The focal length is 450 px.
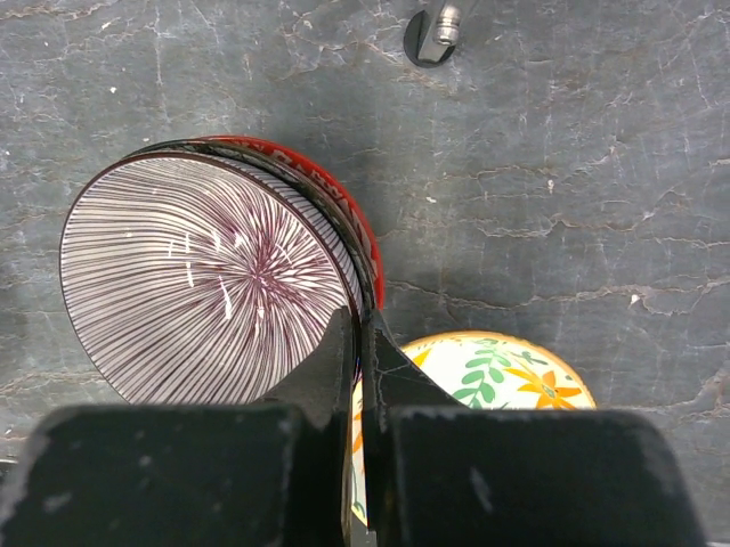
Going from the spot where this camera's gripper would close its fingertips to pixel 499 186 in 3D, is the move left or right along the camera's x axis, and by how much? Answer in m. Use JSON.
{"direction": "right", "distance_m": 0.068}

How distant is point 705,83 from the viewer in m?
0.21

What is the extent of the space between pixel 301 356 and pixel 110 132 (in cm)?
14.5

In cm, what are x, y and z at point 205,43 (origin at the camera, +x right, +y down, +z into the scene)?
(-7.3, -10.6, 20.3)

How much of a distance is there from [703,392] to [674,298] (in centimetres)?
6.4

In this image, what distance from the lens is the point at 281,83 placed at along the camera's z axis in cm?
20.7

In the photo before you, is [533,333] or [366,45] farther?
[533,333]

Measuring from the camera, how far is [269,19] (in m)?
0.20

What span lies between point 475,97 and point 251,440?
0.21 metres

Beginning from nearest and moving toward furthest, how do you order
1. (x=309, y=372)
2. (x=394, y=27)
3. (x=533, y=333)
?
(x=309, y=372)
(x=394, y=27)
(x=533, y=333)

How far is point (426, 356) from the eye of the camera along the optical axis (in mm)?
232

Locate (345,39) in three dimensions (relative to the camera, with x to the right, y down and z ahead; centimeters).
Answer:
(-0.9, -10.8, 20.2)

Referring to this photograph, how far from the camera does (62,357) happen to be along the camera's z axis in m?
0.25

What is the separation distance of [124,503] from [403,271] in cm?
20.7

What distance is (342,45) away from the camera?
0.20m

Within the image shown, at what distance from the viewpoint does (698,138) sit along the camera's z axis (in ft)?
0.70

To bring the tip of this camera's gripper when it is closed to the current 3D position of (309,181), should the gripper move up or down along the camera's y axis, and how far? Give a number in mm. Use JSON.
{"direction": "up", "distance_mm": 48}

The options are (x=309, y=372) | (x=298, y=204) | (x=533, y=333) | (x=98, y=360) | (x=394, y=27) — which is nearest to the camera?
(x=309, y=372)

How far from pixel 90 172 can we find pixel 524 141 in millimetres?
214

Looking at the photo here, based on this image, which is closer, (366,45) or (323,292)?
(323,292)

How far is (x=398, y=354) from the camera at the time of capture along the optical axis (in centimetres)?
10.4

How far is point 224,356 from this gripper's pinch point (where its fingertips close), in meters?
0.07

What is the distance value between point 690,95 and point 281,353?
0.731ft

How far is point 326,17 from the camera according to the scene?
200 millimetres

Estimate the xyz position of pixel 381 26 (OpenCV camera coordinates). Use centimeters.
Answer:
(0.8, -11.3, 20.0)

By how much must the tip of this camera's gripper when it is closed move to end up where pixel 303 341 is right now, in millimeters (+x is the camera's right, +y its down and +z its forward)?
(-23, 10, 30)

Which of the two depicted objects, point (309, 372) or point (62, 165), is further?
point (62, 165)
